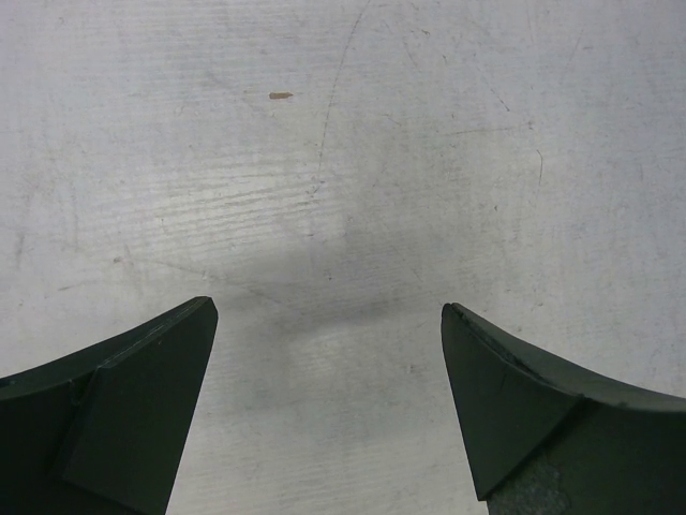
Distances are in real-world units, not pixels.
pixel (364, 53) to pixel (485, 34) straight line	72 millimetres
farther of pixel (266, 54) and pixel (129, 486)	Pixel (266, 54)
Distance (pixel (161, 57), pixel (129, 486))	207 millimetres
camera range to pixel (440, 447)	252 millimetres
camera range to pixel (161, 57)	219 millimetres
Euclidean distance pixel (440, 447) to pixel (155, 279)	191 millimetres
